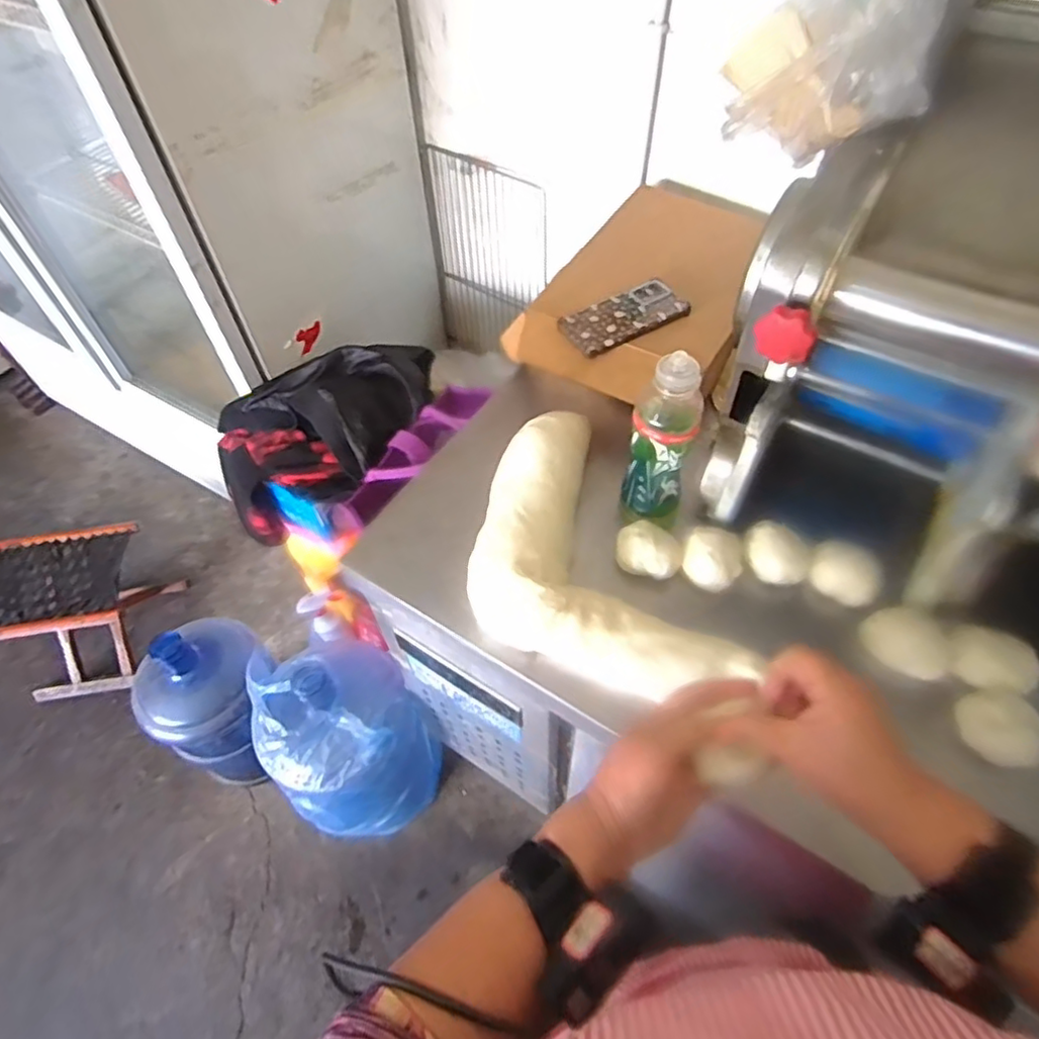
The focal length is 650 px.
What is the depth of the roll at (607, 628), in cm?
69.5
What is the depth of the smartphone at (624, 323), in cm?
84.7
